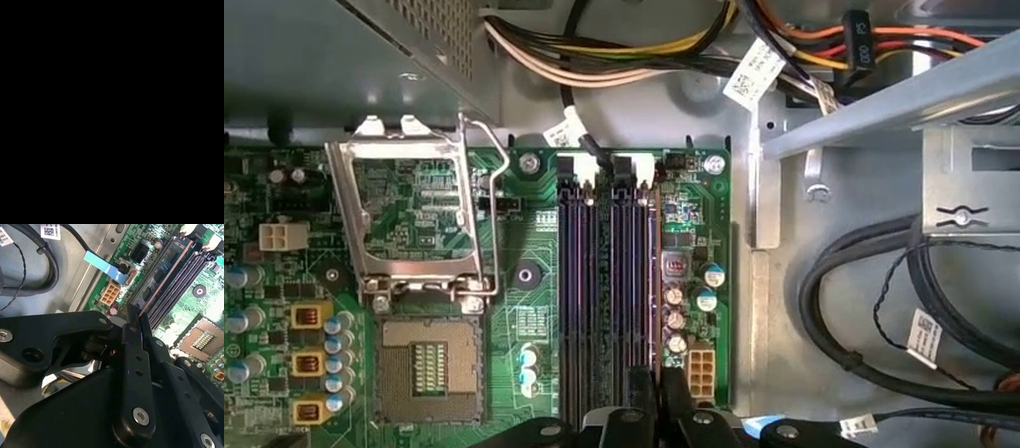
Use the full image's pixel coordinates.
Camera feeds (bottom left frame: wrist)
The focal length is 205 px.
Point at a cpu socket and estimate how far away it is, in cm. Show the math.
Location: (204, 339)
Opposite edges: (191, 355), (216, 325)
Size in the image = √((216 - 191)² + (355 - 325)²) = 39 px
True size ≈ 3.9 cm
Distance = focal length × true size / size in the image = 205 × 3.9 / 39 = 20.5 cm
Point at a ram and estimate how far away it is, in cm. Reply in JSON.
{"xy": [165, 278], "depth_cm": 16.8}
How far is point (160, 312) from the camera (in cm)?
18.3
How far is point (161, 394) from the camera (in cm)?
8.4
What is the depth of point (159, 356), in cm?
11.0
